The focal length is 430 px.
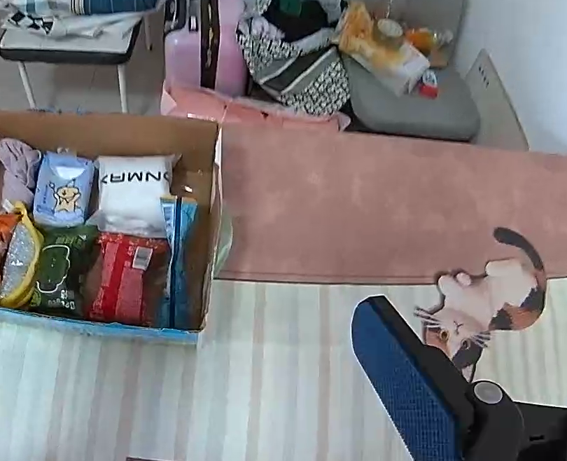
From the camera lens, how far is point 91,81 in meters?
1.504

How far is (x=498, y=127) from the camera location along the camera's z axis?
3.551 ft

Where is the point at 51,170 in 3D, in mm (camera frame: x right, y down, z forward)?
(-296, -73, 492)

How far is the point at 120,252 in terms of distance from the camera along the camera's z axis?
0.462 m

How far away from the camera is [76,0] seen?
37.63 inches

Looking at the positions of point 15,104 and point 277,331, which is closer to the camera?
point 277,331

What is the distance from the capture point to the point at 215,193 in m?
0.483

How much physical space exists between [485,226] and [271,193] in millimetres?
352

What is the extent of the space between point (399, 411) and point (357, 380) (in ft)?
1.435

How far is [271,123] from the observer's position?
1.127 metres

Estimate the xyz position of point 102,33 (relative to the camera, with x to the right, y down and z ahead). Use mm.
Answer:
(-488, -548, 1034)

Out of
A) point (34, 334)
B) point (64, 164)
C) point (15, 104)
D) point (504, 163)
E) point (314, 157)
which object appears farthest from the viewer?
point (15, 104)

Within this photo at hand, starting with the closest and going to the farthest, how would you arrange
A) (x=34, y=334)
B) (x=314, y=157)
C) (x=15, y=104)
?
1. (x=34, y=334)
2. (x=314, y=157)
3. (x=15, y=104)

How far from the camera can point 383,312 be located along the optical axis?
11.0 centimetres

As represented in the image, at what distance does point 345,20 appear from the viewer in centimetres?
113.5

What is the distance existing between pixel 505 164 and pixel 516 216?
4.06 inches

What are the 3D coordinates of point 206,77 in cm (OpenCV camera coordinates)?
(-20.4, -42.0, 112.2)

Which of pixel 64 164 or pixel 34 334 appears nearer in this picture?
pixel 34 334

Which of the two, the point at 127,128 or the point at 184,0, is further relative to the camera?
the point at 184,0

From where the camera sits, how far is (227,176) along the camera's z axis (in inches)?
23.13

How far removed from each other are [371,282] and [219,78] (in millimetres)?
799

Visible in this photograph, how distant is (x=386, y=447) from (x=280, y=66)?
0.976 m

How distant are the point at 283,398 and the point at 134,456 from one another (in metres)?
0.181
